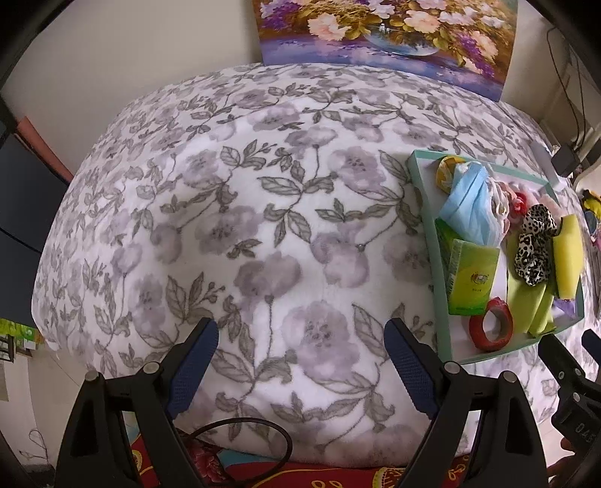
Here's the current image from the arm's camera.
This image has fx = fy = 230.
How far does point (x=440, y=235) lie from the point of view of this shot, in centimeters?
Its depth is about 19.6cm.
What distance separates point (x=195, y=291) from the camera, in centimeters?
About 22.2cm.
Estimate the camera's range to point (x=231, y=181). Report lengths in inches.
Point (x=231, y=181) sits about 10.5in away.
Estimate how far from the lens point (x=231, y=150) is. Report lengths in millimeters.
Close to 289mm.
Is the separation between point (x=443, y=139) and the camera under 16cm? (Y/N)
N.
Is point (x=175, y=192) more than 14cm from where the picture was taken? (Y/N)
Y.
